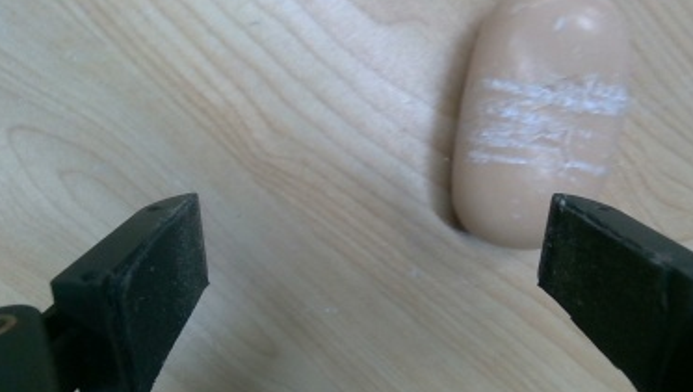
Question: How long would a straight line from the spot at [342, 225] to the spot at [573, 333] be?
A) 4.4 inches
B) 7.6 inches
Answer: A

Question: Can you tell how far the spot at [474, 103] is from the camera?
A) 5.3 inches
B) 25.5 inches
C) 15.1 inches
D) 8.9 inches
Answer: A

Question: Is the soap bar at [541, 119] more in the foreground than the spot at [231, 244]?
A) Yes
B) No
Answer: A

